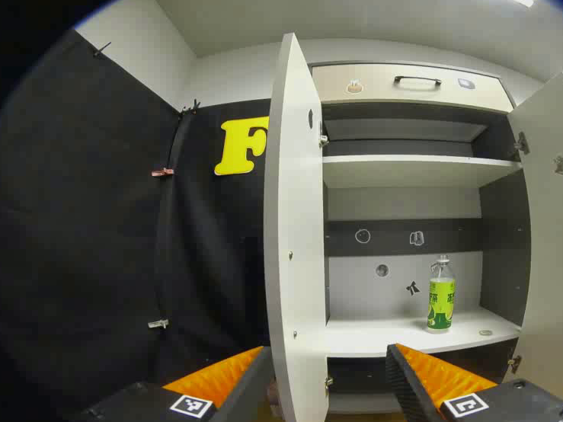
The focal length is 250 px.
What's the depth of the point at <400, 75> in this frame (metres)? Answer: about 0.482 m
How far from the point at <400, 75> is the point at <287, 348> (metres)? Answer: about 0.686 m
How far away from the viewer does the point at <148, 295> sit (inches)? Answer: about 33.3 in
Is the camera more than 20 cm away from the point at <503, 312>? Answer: yes
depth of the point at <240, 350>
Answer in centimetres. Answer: about 90.3 cm
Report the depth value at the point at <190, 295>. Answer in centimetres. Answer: about 96.2 cm
